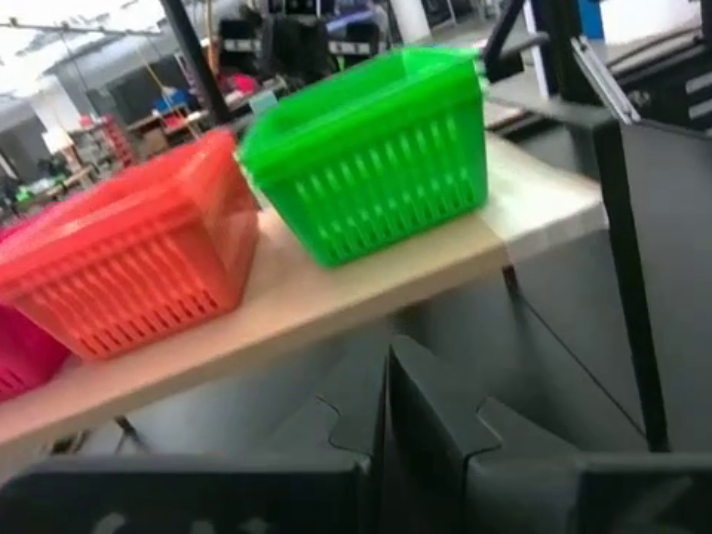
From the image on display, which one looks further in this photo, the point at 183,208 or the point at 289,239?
the point at 289,239

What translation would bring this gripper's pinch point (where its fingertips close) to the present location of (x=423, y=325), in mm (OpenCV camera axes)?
(55, 34, 335)

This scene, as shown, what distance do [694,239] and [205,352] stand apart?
389 millimetres

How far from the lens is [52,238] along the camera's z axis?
216mm

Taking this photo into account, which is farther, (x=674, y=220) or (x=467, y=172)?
(x=674, y=220)

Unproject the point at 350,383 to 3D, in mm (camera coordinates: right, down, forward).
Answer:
(-1, 19, 78)

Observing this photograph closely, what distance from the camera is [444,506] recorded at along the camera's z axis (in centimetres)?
6.6

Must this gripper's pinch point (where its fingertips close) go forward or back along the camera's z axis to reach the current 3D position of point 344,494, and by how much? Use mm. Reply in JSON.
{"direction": "back", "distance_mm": 75}

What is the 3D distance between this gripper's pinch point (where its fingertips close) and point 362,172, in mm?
127

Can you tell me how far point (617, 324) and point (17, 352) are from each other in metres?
0.39

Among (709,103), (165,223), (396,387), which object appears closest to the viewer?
(396,387)

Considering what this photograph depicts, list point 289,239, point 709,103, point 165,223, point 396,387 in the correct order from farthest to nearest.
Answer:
point 709,103 > point 289,239 > point 165,223 > point 396,387

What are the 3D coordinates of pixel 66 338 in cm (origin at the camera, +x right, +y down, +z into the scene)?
(-15.5, 3.8, 24.9)

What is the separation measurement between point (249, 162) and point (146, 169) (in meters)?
0.18

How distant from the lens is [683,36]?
78.0 centimetres

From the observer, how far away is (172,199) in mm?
211

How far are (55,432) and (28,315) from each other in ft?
0.20

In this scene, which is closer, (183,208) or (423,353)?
(423,353)

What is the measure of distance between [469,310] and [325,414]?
384 mm

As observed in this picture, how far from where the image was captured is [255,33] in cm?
52.6

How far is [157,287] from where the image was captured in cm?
23.9

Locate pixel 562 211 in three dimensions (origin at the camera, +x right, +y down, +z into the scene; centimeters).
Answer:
(9.1, -2.5, 21.5)

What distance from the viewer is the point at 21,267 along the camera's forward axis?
219 millimetres

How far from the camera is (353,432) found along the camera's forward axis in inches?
2.43

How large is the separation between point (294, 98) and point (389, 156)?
142 mm

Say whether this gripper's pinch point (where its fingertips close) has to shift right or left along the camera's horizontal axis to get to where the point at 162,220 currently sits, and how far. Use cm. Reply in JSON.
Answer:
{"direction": "left", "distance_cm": 9.5}

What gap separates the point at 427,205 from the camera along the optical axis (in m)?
0.24
